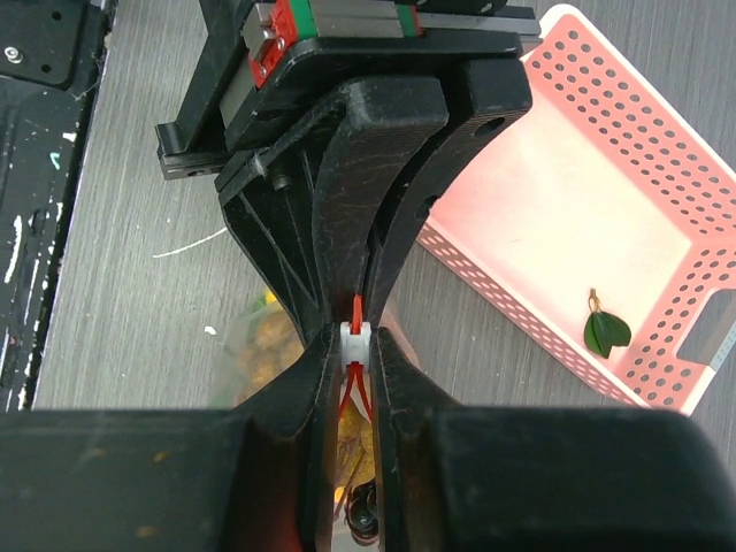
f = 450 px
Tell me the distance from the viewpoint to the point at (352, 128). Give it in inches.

3.3 inches

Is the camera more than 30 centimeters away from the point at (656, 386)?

Yes

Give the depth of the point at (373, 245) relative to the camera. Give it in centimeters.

13.6 centimeters

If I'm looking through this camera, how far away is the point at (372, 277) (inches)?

5.6 inches

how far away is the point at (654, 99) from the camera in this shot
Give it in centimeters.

36.0 centimeters

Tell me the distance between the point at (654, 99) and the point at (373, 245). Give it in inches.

13.8 inches

